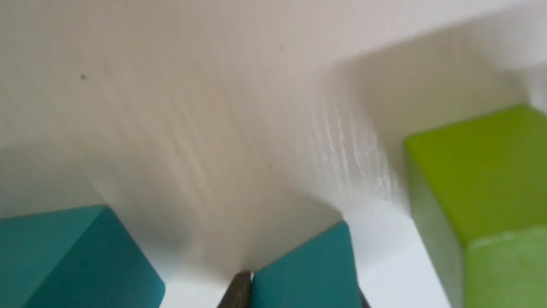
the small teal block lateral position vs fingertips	2 mm right
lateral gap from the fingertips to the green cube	38 mm right
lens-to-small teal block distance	71 mm
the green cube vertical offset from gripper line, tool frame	59 mm up
